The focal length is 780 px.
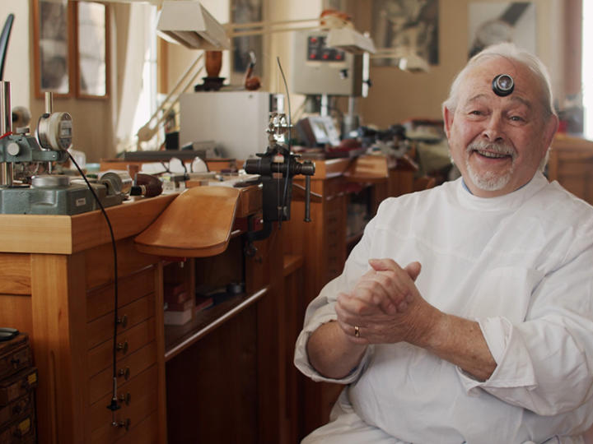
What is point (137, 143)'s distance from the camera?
3270 mm

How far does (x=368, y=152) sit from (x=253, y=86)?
923 mm

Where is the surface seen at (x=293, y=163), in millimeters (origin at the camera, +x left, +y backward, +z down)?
(8, -2102, -159)

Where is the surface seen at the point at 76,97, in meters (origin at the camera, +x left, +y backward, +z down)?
(1.03, -3.69, -0.59)

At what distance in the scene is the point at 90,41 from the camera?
149 inches

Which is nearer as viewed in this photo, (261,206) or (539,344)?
(539,344)

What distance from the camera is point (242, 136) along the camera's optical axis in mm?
3040

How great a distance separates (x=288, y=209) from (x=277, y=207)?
0.15ft

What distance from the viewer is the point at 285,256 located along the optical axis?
301 cm

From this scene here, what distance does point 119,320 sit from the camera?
1.56m

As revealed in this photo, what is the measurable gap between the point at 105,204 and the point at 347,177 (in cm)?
205

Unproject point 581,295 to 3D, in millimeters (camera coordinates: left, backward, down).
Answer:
(-561, -1511, 146)

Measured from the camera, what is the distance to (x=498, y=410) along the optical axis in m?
1.51

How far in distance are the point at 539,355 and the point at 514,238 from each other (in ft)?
0.99

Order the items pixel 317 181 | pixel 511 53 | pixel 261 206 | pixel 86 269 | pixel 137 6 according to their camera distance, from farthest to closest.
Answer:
1. pixel 137 6
2. pixel 317 181
3. pixel 261 206
4. pixel 511 53
5. pixel 86 269

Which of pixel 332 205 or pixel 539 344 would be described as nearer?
pixel 539 344

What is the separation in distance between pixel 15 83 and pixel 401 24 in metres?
6.26

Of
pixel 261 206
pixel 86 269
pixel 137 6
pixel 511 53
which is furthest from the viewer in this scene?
pixel 137 6

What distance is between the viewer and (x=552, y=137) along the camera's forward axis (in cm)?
179

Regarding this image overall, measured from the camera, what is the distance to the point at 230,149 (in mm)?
3066

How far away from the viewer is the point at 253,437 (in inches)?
102

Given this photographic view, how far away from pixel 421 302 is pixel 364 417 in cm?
34
